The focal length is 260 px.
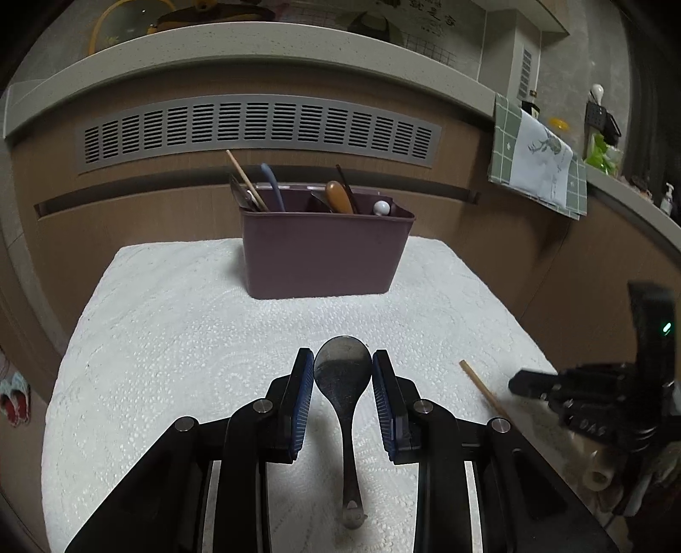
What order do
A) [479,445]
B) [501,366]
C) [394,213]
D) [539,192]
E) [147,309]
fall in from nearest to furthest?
[479,445], [147,309], [501,366], [394,213], [539,192]

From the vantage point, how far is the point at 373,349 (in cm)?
25.7

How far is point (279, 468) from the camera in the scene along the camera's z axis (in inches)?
5.91

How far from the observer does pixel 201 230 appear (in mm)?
359

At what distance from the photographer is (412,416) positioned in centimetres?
7.6

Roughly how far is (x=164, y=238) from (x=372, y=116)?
37.2cm

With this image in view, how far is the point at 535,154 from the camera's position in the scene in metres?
0.409

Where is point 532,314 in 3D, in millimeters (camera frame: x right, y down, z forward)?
(677, 94, 747)

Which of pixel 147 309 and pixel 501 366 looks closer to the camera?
pixel 147 309

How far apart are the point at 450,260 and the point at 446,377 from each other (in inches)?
10.15

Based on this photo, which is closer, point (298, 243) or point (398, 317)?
point (298, 243)

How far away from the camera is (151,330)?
21.8 cm

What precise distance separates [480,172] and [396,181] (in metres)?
0.197

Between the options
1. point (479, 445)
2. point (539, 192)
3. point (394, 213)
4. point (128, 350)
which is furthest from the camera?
point (539, 192)

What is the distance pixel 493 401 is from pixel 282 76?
0.465 m

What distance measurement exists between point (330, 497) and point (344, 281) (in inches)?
8.86

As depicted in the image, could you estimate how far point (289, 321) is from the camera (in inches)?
10.59

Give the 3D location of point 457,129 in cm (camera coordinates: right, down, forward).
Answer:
(20.8, -28.4, 37.4)

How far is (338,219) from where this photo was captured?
0.250m

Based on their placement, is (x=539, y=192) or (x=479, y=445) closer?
(x=479, y=445)

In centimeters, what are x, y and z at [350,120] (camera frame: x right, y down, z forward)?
(1.3, -24.4, 32.6)

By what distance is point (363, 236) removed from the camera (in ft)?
0.890

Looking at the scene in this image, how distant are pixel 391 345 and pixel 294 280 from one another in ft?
0.412
